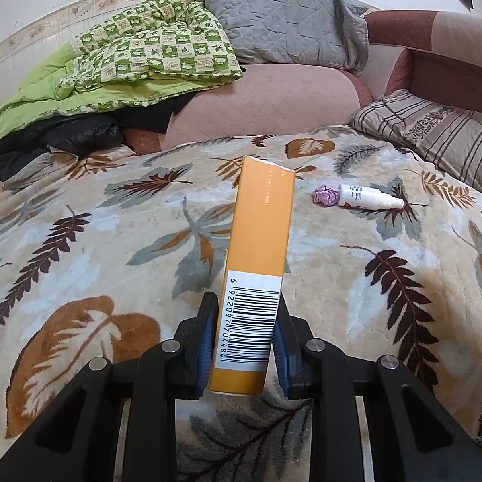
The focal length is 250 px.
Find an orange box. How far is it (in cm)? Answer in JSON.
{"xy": [256, 255], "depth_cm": 9.6}
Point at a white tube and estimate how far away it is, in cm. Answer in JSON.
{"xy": [352, 196], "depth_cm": 29.3}
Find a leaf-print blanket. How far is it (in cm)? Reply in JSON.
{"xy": [75, 262], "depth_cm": 22.1}
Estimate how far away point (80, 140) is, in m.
0.411
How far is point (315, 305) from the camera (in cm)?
18.2
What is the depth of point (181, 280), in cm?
20.7
